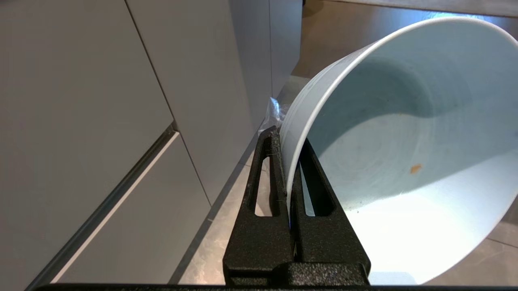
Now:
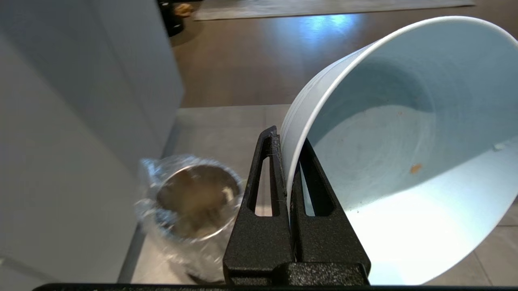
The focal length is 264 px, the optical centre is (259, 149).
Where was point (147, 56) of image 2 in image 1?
[286, 17]
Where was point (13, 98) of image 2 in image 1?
[215, 20]
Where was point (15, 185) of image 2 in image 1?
[199, 83]
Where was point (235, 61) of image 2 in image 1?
[348, 43]
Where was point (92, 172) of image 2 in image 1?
[232, 97]
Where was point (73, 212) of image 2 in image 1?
[216, 121]
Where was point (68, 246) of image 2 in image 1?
[207, 145]
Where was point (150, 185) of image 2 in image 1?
[275, 119]
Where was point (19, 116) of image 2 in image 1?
[214, 34]
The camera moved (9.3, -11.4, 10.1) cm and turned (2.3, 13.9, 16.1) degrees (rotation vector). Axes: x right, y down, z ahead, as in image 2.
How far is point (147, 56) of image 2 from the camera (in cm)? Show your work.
Same point in image 1: (286, 17)
Lens distortion: small
Corrected for the turn = (286, 17) rotated by (-2.3, -13.9, -16.1) degrees = (186, 34)
Disparity in x = 186 - 147 = 39 px
Pixels from centre = 186 - 259 = -73 px
Depth = (focal length * move right - pixels from centre * move ahead) / disparity = (264 * 9.3 - (-73) * 10.1) / 39 = (2455.2 - (-737.3)) / 39 = 3192.5 / 39 = 81.9 cm
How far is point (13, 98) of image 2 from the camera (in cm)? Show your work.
Same point in image 1: (215, 20)
Lens distortion: small
Corrected for the turn = (215, 20) rotated by (-2.3, -13.9, -16.1) degrees = (111, 50)
Disparity in x = 111 - 13 = 98 px
Pixels from centre = 111 - 259 = -148 px
Depth = (focal length * move right - pixels from centre * move ahead) / disparity = (264 * 9.3 - (-148) * 10.1) / 98 = (2455.2 - (-1494.8)) / 98 = 3950 / 98 = 40.3 cm
